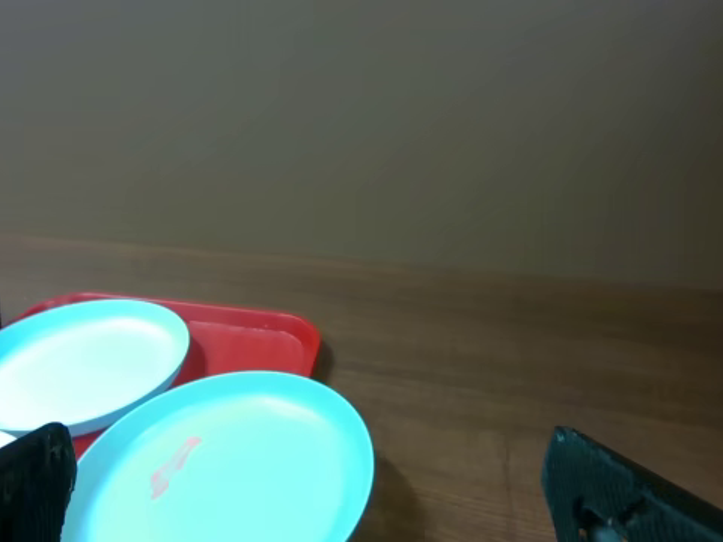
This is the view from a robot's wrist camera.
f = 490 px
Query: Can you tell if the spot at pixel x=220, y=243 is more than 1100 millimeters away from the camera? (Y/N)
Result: N
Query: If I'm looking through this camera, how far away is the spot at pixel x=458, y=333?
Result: 493 millimeters
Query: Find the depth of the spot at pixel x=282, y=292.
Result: 551 millimeters
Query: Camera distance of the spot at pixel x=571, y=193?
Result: 575 millimeters
